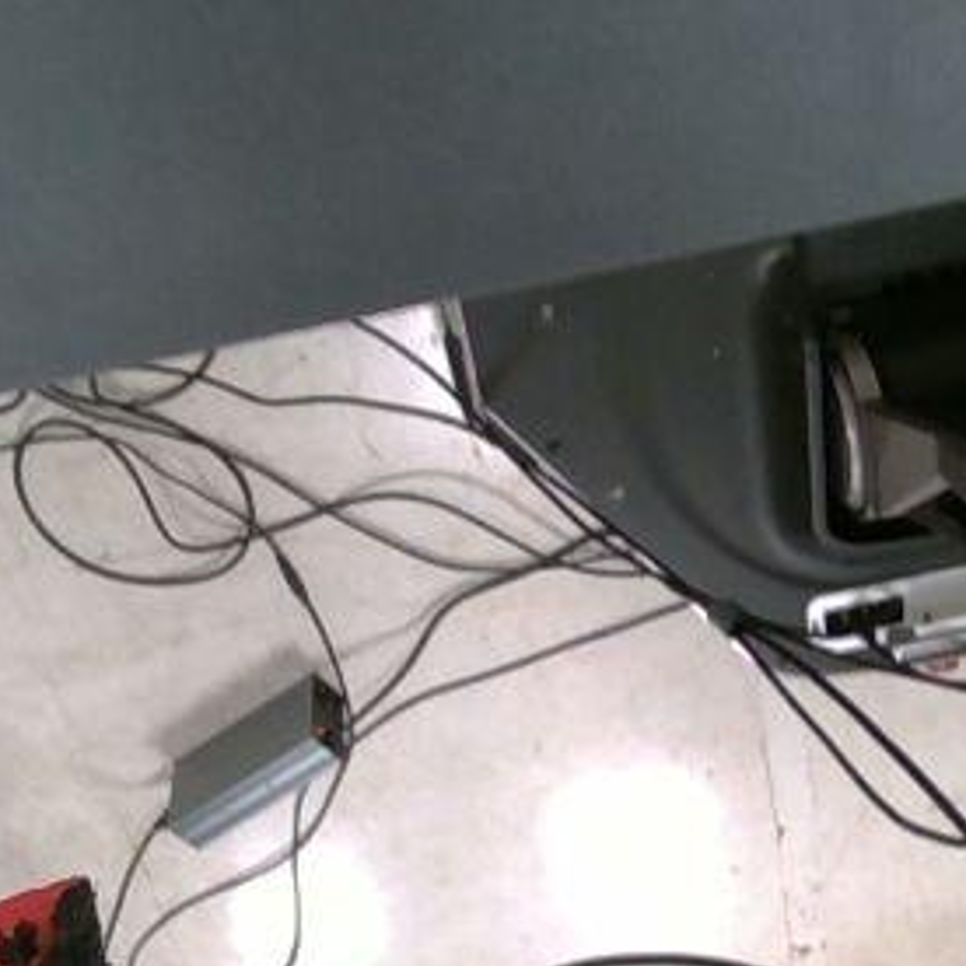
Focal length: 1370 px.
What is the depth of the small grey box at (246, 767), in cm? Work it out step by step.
Physical span ~ 23.6 cm
Opposite edges: (170, 816), (341, 707)
Span in pixels = sqrt((341 - 170)**2 + (816 - 707)**2) = 203 px
Depth = focal length * physical span / span in pixels = 1370 * 23.6 / 203 = 159.3 cm
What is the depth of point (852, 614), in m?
1.065
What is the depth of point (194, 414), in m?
1.313
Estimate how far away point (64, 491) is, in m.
1.357
